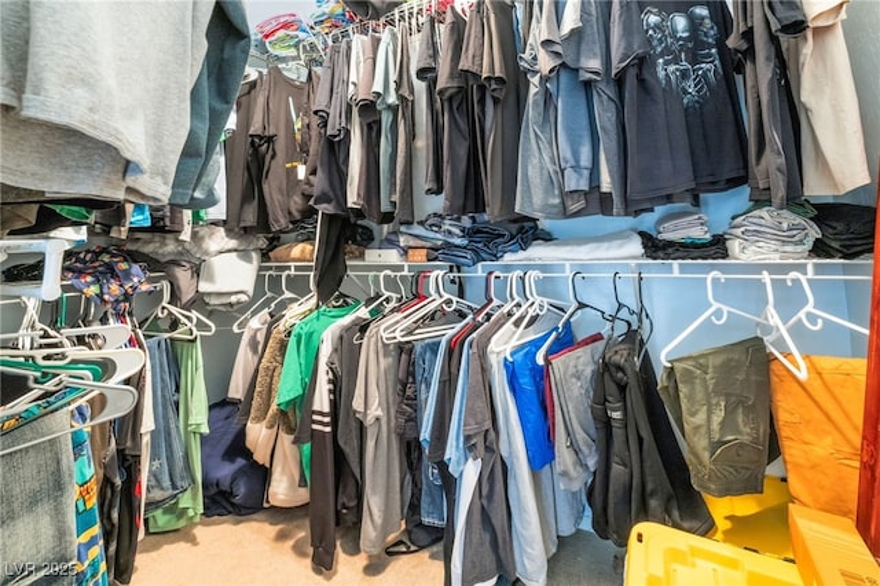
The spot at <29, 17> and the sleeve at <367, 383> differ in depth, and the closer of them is the spot at <29, 17>.
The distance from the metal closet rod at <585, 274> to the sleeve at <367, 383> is 79 centimeters.
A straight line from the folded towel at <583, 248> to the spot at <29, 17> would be 142 centimeters long.
